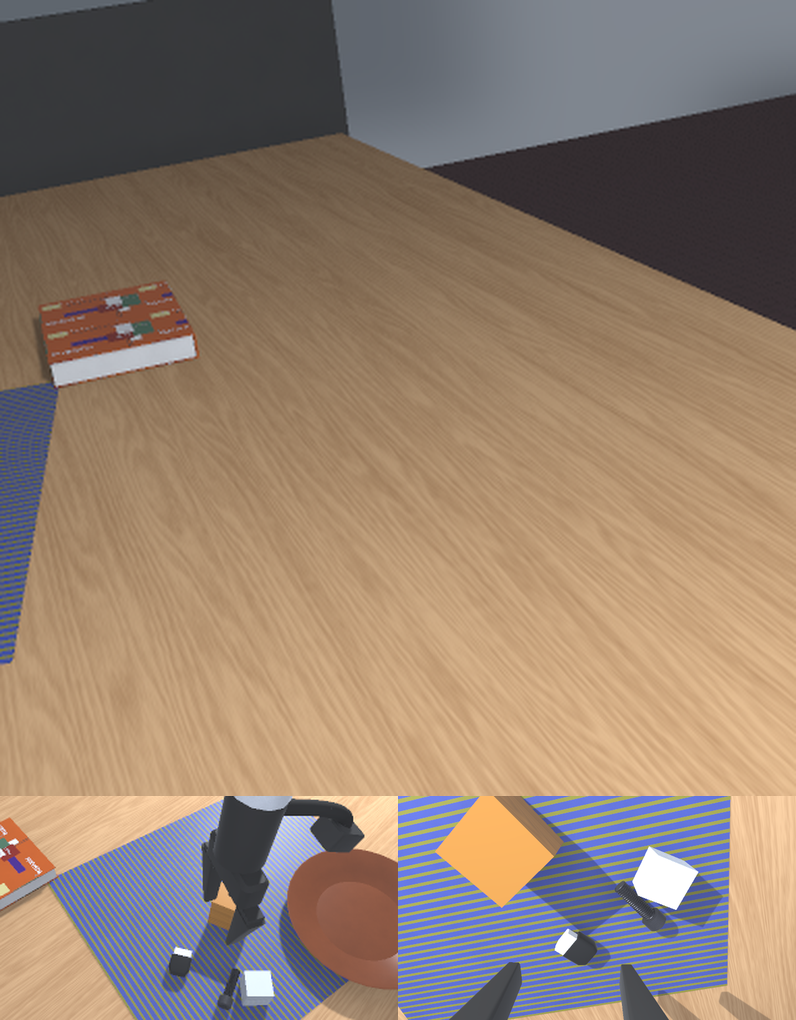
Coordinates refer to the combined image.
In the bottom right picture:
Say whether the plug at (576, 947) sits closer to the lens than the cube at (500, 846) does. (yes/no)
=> No
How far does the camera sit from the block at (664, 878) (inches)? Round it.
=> 7 inches
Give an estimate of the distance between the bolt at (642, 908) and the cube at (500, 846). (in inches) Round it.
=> 5 inches
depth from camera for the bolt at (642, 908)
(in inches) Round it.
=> 8 inches
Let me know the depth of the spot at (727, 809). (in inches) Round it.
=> 8 inches
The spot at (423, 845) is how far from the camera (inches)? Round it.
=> 8 inches
